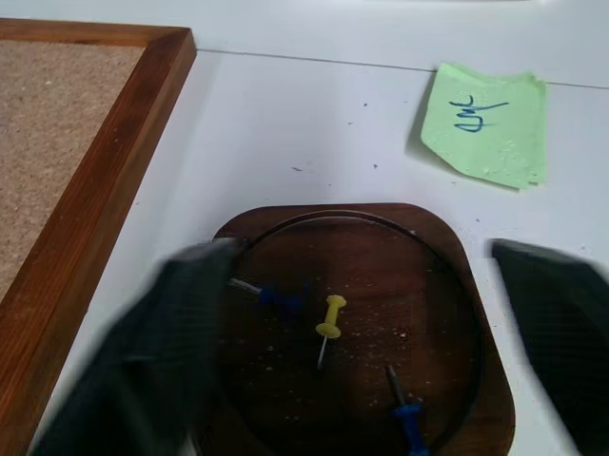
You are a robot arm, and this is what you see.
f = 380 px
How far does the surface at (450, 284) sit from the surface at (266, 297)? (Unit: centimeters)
7.6 cm
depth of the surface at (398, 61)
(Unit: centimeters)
26.2 cm
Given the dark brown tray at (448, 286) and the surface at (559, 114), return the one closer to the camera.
the dark brown tray at (448, 286)
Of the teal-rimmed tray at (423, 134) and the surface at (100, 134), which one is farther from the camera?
I don't see any teal-rimmed tray in this image.
